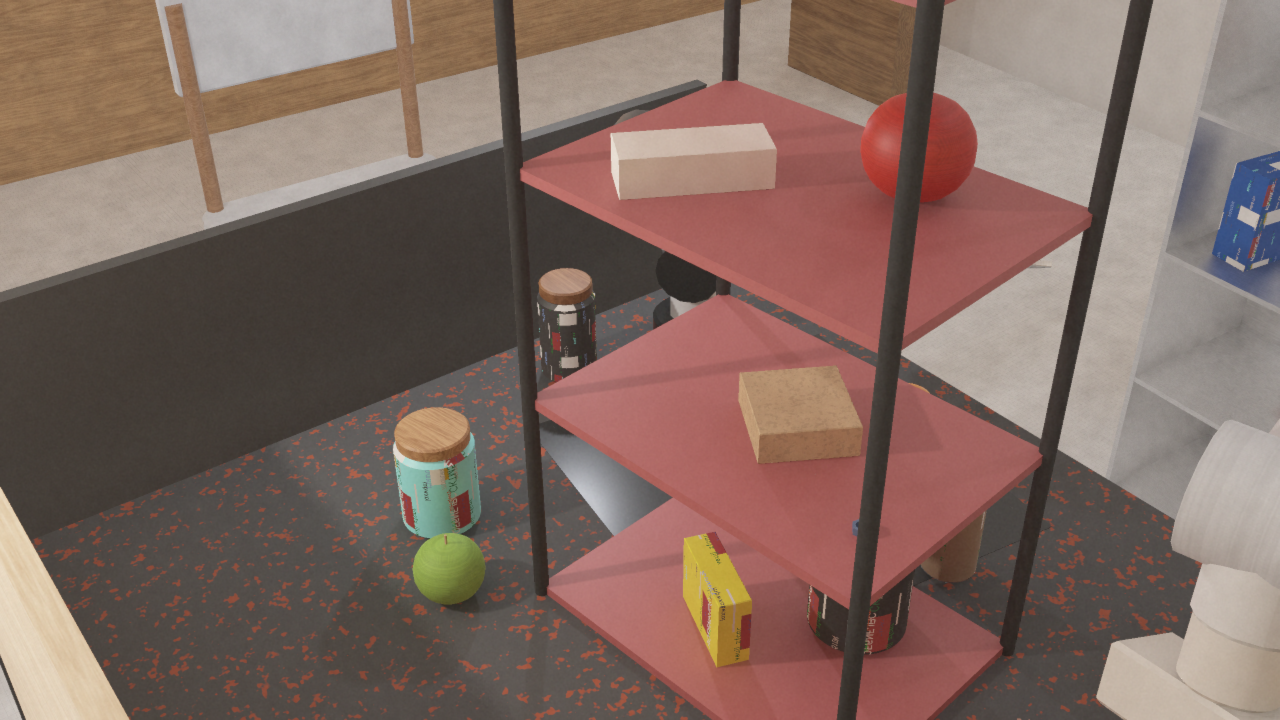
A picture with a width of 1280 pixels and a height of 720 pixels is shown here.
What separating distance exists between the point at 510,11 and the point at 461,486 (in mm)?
513

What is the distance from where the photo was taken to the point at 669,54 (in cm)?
411.2

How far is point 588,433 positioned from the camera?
3.541 feet

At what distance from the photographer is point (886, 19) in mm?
3628

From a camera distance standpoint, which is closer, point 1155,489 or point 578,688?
point 578,688

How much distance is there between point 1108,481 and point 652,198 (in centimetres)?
68.0

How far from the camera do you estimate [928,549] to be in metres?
0.96

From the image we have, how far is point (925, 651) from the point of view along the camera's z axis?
45.97 inches

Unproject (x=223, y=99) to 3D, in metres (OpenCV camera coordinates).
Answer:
(-1.137, -0.711, 3.618)

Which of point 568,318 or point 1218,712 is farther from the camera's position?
point 568,318

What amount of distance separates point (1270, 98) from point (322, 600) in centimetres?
157.2

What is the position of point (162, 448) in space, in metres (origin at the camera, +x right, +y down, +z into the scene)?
(-0.527, 0.098, 1.463)

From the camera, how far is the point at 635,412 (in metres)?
1.10

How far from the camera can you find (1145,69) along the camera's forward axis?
3.56m

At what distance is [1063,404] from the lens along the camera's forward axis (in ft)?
3.35

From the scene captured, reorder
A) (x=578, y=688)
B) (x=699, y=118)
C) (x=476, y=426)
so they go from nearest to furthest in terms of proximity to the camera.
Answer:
(x=699, y=118) < (x=578, y=688) < (x=476, y=426)

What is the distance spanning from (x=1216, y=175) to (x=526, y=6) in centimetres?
244.3
